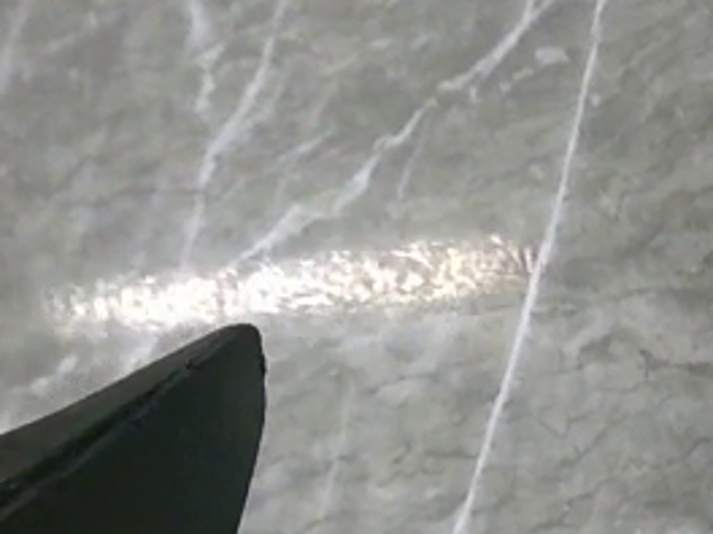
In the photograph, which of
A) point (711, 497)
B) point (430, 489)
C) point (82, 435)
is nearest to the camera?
point (82, 435)

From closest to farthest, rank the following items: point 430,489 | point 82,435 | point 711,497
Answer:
1. point 82,435
2. point 711,497
3. point 430,489

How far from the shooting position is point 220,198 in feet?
1.090

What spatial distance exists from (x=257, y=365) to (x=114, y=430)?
44 millimetres

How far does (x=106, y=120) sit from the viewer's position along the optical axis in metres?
0.347

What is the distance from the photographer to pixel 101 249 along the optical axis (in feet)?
1.132

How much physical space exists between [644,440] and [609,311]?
37 millimetres

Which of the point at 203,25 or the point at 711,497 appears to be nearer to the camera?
the point at 711,497

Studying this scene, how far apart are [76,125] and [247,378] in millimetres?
221

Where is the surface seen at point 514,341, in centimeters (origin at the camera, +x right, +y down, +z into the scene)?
(4.4, 2.1, 29.8)

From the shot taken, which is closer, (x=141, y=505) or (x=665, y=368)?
(x=141, y=505)

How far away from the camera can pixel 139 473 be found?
11.6 centimetres

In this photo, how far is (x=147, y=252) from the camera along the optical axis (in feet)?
1.114

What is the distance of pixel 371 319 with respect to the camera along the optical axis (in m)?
0.314

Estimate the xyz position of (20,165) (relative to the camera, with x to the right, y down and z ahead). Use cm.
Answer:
(-10.3, -3.2, 35.7)

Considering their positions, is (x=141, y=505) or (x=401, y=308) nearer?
(x=141, y=505)

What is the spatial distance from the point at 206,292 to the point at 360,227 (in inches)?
2.02

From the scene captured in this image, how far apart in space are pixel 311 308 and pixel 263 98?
0.214 ft

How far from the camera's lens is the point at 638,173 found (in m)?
0.289

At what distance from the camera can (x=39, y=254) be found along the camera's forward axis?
35.2 cm

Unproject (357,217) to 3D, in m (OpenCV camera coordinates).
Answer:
(0.001, -0.015, 0.317)

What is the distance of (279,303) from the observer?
324 millimetres

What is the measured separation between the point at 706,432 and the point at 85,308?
0.622ft
